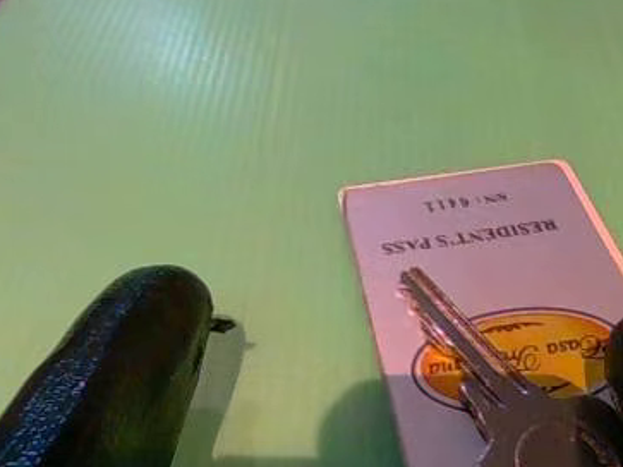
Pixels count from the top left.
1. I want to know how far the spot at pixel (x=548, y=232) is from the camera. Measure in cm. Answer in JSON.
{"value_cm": 12.6}
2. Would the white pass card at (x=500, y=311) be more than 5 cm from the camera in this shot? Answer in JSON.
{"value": true}
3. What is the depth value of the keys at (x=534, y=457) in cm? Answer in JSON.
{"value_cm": 9.4}
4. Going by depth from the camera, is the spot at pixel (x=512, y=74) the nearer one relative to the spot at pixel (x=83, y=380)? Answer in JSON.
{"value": false}
